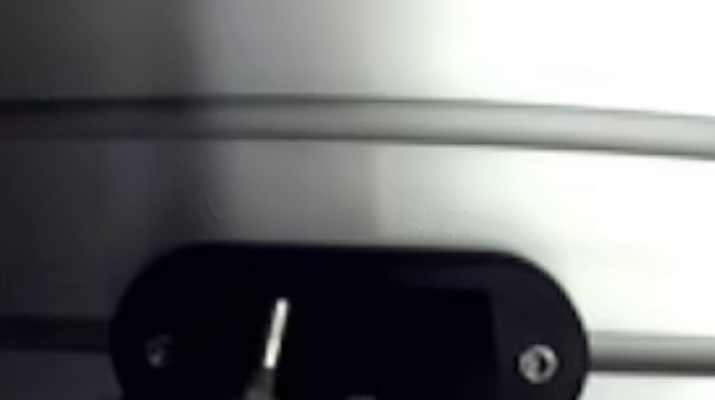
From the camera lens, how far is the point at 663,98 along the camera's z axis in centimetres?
21.1

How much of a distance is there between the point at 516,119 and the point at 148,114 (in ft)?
0.267

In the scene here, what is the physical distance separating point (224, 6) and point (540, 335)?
0.097 m

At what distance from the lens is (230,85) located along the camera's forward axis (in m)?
0.216

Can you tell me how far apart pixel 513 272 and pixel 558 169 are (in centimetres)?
2.5

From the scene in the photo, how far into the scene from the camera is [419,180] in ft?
0.713

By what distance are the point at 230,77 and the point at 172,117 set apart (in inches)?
0.68

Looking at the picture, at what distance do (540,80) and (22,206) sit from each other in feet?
0.390

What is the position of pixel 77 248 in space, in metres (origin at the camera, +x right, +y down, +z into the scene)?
(-0.064, 0.010, 0.224)

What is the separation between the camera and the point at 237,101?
0.728 feet

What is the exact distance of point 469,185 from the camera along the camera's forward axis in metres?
0.217

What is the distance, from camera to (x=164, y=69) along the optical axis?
21.6cm

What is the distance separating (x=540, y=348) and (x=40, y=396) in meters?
0.118

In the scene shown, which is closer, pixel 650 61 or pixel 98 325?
pixel 650 61

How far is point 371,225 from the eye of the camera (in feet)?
0.718

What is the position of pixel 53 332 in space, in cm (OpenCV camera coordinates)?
(-7.3, 3.0, 23.3)

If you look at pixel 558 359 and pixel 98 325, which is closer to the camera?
pixel 558 359

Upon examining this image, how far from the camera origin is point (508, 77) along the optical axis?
21.2cm

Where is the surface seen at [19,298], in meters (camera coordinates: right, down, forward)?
(-0.079, 0.021, 0.226)

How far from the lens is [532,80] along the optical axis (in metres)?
0.212
